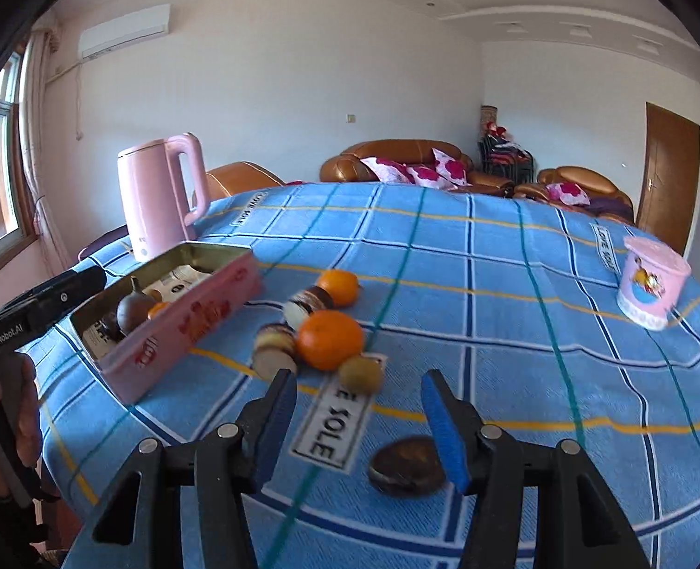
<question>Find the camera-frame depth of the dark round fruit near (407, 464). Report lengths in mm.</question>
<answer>106</answer>
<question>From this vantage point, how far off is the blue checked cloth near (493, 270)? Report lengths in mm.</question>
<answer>305</answer>
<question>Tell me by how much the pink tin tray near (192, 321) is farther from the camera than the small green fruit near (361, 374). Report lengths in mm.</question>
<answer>52</answer>
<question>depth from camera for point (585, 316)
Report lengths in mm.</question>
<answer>218</answer>
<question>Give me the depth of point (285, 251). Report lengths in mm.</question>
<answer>384</answer>
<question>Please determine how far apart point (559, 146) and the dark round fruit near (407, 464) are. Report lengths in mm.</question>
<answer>4347</answer>
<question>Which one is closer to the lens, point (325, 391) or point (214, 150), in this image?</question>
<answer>point (325, 391)</answer>
